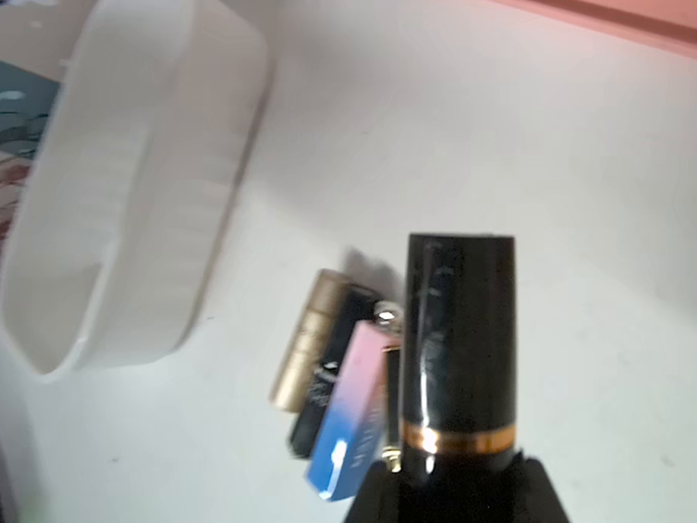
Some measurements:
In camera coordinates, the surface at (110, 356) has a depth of 0.337 m.
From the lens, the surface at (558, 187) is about 0.198 m away.
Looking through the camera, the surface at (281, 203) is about 0.323 m away.
